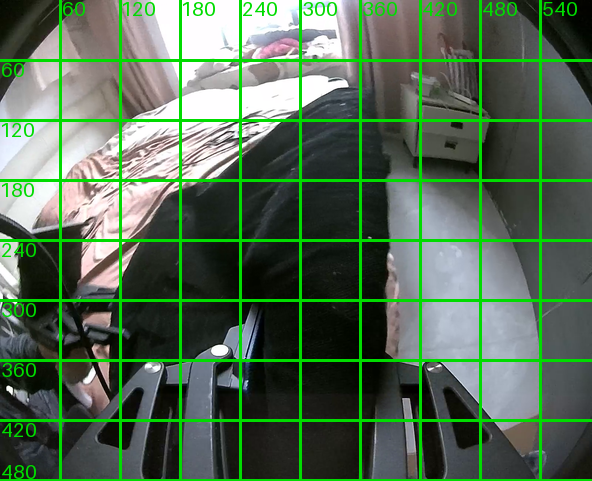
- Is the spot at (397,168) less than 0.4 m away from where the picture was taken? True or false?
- False.
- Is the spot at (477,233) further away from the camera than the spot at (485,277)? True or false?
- True.
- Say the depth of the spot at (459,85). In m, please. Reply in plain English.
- 0.754 m, roughly.
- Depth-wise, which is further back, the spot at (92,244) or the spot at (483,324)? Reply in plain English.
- The spot at (483,324) is the more distant one.
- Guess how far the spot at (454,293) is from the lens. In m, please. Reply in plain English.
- Around 0.624 m.
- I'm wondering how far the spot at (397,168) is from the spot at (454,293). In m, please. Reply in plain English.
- Estimated: 0.685 m.
